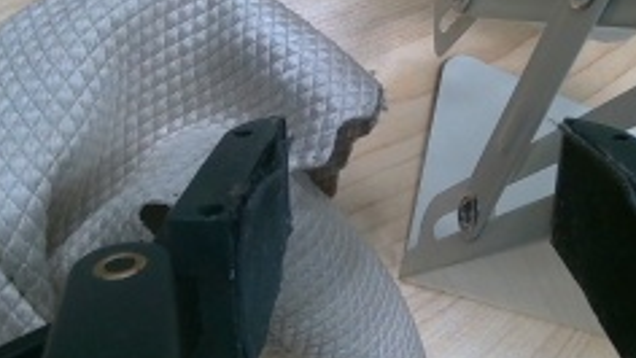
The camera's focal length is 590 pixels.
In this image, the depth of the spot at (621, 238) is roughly 3 inches.
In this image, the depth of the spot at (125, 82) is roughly 5 inches.
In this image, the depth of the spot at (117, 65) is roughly 5 inches.
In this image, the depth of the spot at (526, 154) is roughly 5 inches.
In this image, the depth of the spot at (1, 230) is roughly 4 inches.
